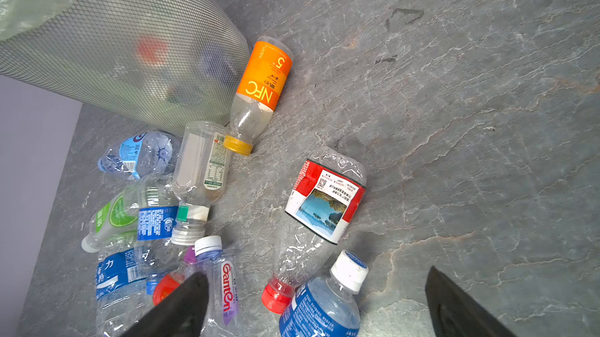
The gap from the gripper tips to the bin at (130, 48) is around 29.7 centimeters.
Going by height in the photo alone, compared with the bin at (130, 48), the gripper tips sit lower.
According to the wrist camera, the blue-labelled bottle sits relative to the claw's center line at 11.4 centimeters down.
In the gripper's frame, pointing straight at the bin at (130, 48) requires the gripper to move up.
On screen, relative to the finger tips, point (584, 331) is lower.
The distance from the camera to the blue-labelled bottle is 19.2 centimeters.
